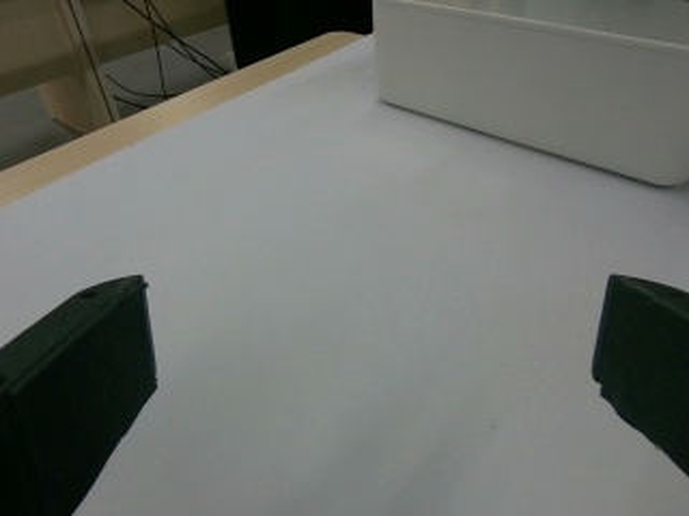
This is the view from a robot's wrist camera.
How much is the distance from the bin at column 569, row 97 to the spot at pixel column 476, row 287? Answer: 16.4 cm
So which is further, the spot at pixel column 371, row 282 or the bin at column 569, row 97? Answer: the bin at column 569, row 97
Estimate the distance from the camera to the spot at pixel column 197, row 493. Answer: 18.3 cm
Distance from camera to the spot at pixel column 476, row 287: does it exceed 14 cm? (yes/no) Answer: yes
